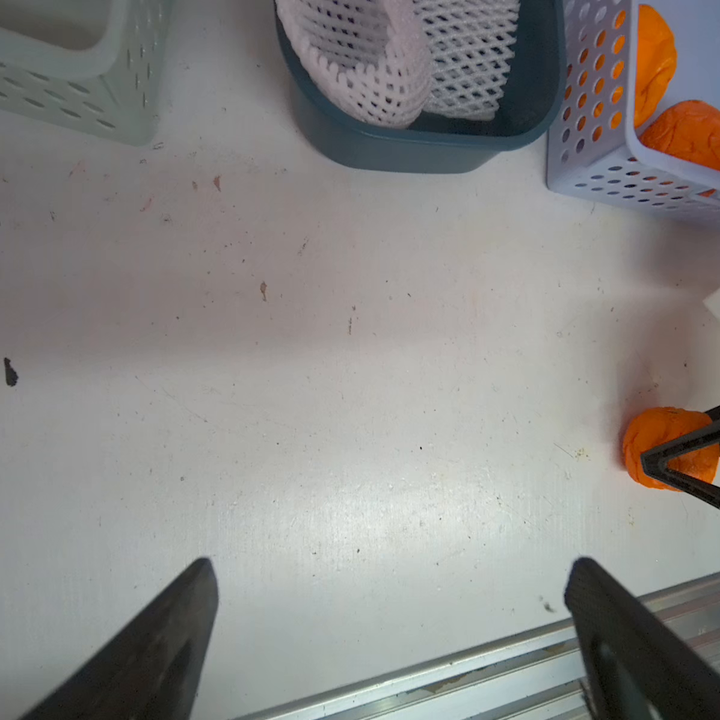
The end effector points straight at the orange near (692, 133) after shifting 208 mm right and 90 mm up.
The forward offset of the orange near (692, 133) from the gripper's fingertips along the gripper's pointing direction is 250 mm.
